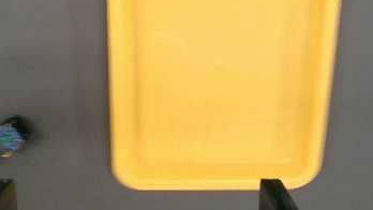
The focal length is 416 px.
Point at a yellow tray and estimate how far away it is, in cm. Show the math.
Location: (224, 51)
Edges: (108, 56), (335, 56)
Apparent size = 335 - 108 = 227 px
Actual size ≈ 27.1 cm
Distance = focal length * actual size / apparent size = 416 * 27.1 / 227 = 49.7 cm
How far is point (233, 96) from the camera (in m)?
0.538
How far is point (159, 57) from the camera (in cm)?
52.3
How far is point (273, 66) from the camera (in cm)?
52.8
